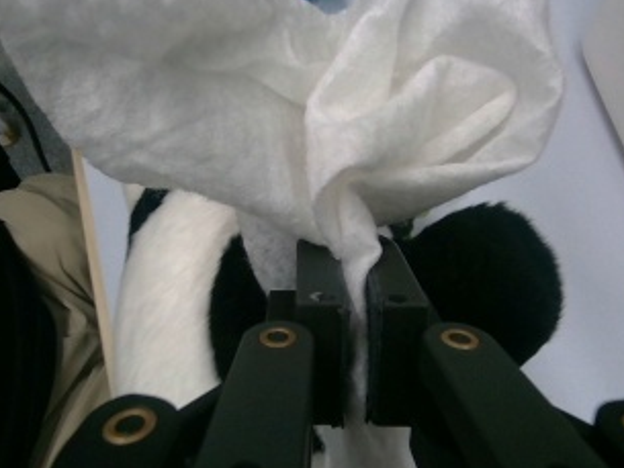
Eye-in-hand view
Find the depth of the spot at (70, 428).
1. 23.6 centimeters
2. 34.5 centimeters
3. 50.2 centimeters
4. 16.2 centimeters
2. 34.5 centimeters
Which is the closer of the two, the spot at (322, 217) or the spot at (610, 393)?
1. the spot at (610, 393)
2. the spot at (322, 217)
2. the spot at (322, 217)
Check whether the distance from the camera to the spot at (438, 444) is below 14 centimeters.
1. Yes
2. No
1. Yes
